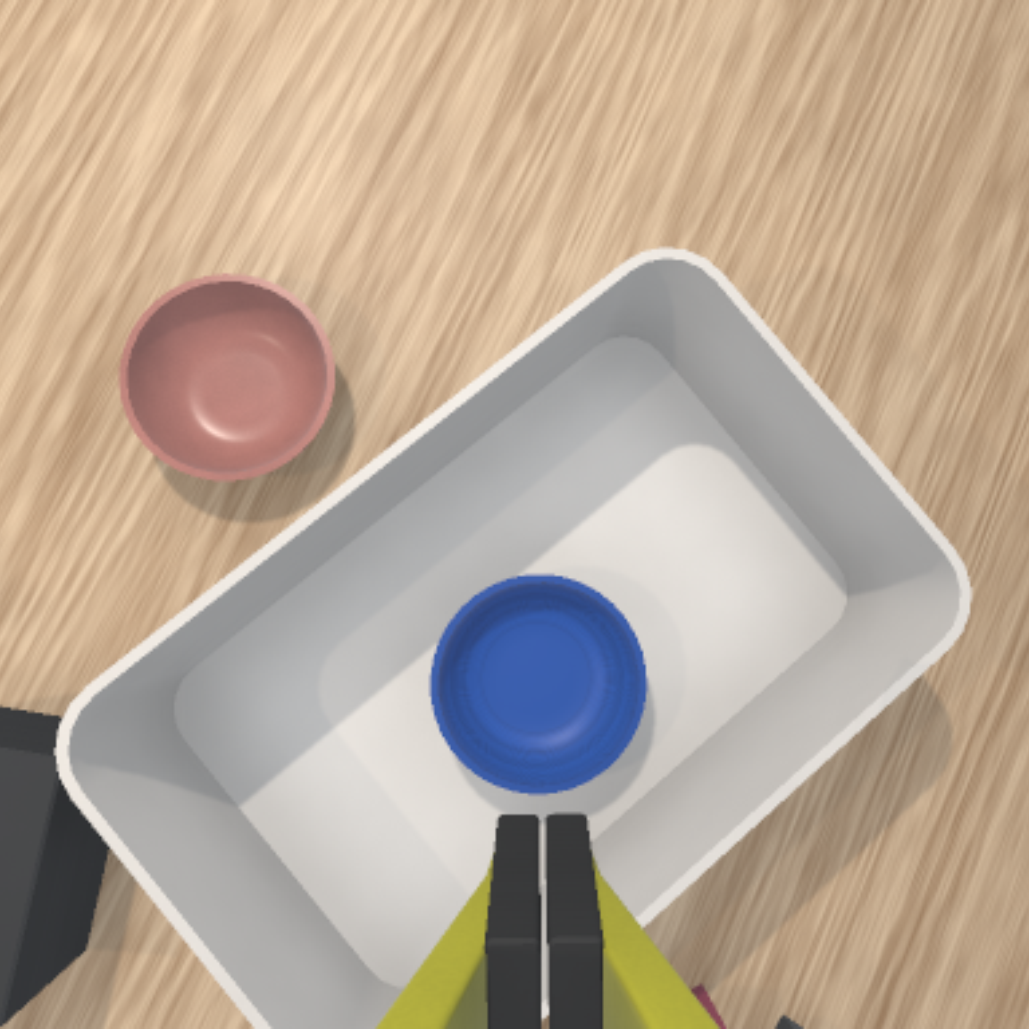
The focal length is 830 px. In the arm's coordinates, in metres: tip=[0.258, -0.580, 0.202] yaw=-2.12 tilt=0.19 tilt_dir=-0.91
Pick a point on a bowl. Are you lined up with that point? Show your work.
Bowl: at (537, 684)
Where the gripper would land: (508, 702)
Gap right in the picture ≈ 0.011 m
Gap up in the picture ≈ 0.007 m
Picture right, in the arm's axes = (cos(yaw), sin(yaw)) = (cos(-2.12), sin(-2.12)) = (-0.522, -0.853)
Picture up, in the arm's axes = (-sin(yaw), cos(yaw)) = (0.853, -0.522)
Move = gap right * picture right + gap up * picture up = 0.011 * (-0.522, -0.853) + 0.007 * (0.853, -0.522) = (0.000, -0.013) m
Target = tip + move = (0.258, -0.580) + (0.000, -0.013) = (0.258, -0.593) m
Distance to move = sqrt(0.000^2 + (-0.013)^2) = 0.013 m
Lined up (within 0.02 m)? 0.013 < 0.02, so yes
